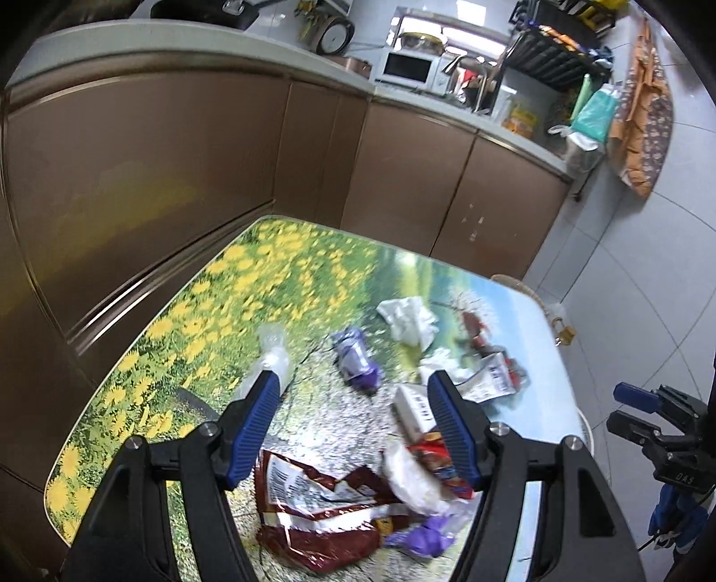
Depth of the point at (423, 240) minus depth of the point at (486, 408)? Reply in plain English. About 926 mm.
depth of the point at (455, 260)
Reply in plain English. 1195 mm from the camera.
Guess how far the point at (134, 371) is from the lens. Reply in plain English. Somewhere near 207 mm.
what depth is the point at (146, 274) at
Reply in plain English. Close to 347 mm.
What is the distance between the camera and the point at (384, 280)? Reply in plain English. Roughly 414 mm from the viewpoint.
